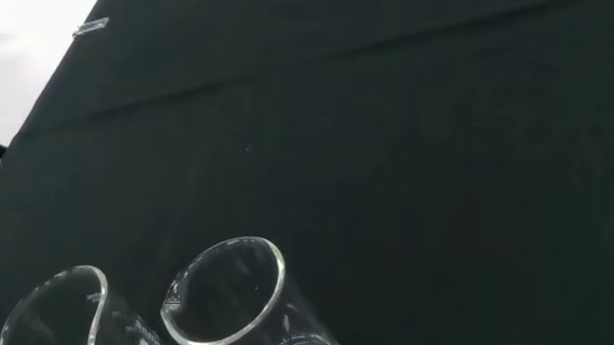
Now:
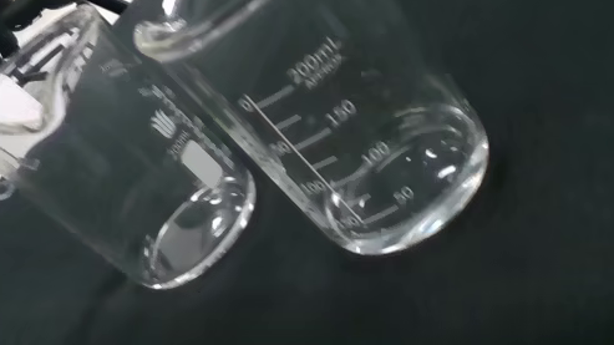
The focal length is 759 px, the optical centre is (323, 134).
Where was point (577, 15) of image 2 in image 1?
[392, 283]
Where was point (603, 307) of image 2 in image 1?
out of view
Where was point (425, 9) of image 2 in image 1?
[296, 248]
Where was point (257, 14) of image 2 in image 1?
[251, 331]
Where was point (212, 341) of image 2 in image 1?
out of view
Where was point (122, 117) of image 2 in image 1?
out of view
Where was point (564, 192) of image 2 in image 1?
out of view
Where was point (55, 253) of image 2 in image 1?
out of view
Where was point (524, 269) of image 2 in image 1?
out of view
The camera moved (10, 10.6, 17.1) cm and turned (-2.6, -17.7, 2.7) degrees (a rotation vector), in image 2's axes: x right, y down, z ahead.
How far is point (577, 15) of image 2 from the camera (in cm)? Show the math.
Match in image 1: (392, 283)
Lens distortion: small
Without the rotation = (392, 283) rotated by (2.6, 17.7, -2.7) degrees = (649, 248)
Shift in y = 248 - 15 = 233 px
Pixels from centre = 248 - 134 = 114 px
Depth = (focal length × move down - pixels from centre × move ahead) / shift = (759 × 10.6 - 114 × 17.1) / 233 = (8045.4 - 1949.4) / 233 = 6096 / 233 = 26.2 cm
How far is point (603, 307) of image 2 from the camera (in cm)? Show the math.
Match in image 1: out of view, so can't triangulate
Depth by eye ≈ 18.0 cm
